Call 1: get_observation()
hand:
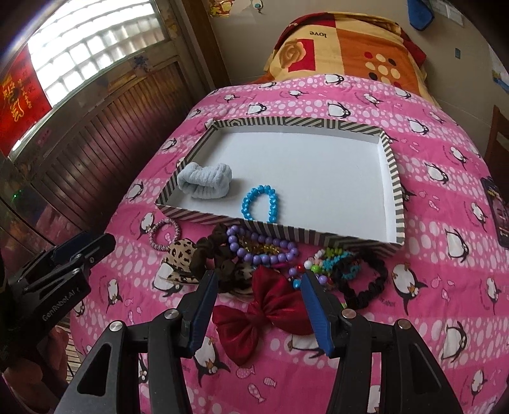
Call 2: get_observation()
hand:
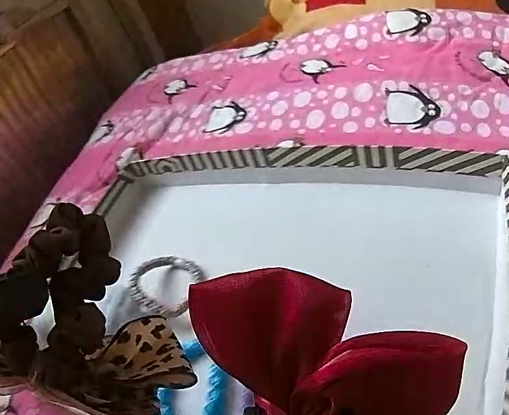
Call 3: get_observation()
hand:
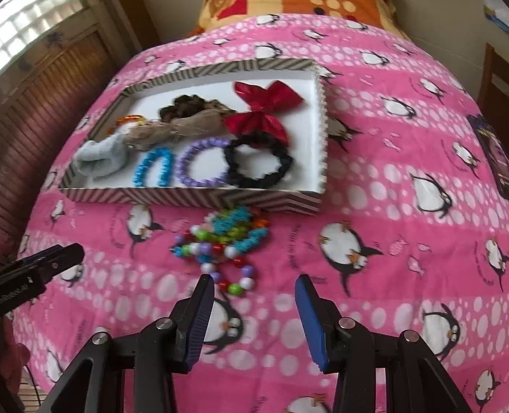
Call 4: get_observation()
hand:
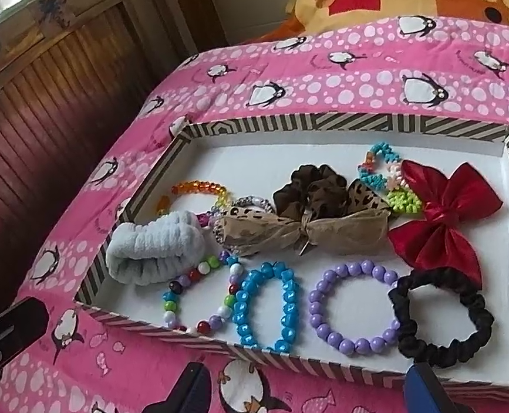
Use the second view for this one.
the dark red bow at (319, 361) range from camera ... 109 millimeters
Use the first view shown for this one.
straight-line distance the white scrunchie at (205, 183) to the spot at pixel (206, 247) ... 100 millimeters
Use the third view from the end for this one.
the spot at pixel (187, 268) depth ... 309 millimeters
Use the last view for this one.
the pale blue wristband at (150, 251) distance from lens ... 264 millimeters
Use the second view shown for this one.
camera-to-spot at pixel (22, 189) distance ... 593 millimeters
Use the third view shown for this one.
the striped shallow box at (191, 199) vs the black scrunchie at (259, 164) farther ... the black scrunchie
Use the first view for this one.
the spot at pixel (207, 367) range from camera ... 166 millimeters
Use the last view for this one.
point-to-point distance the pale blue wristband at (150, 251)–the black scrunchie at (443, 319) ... 211 millimeters
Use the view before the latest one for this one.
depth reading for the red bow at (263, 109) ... 229 millimeters
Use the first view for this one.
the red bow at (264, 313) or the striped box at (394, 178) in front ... the red bow
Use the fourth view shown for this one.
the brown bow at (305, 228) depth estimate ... 245 millimeters
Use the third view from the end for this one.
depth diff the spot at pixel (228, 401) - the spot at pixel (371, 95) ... -165 millimeters
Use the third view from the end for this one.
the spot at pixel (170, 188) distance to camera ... 397 millimeters
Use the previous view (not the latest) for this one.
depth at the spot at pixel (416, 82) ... 254 millimeters
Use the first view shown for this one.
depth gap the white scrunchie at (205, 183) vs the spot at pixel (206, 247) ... 56 millimeters
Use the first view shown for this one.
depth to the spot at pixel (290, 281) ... 194 millimeters
